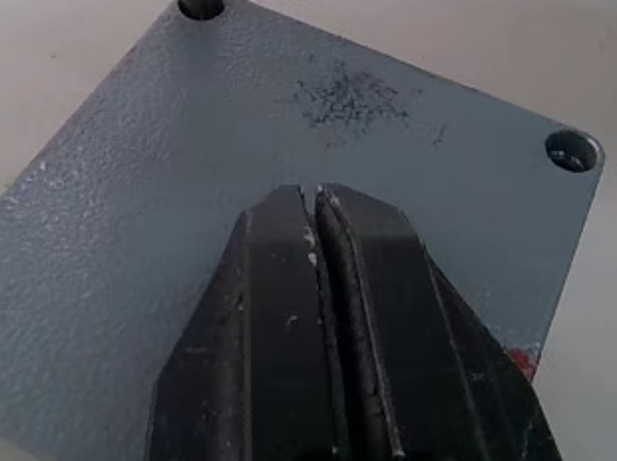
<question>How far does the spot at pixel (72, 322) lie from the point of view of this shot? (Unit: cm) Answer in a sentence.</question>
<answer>From where the picture was taken, the spot at pixel (72, 322) is about 9.7 centimetres away.</answer>
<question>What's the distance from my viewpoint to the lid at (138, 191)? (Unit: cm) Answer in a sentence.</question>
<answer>Seen from the camera, the lid at (138, 191) lies at a depth of 10.8 centimetres.</answer>
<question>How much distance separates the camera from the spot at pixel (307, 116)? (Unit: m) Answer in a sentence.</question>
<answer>From the lens, the spot at pixel (307, 116) is about 0.118 metres away.</answer>
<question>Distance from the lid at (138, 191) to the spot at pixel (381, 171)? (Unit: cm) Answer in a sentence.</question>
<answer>In the real scene, the spot at pixel (381, 171) and the lid at (138, 191) are separated by 3.5 centimetres, point to point.</answer>
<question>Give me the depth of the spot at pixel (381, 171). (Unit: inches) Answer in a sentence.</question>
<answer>The camera is separated from the spot at pixel (381, 171) by 4.5 inches.</answer>
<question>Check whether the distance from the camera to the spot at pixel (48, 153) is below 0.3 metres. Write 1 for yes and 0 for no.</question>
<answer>1</answer>
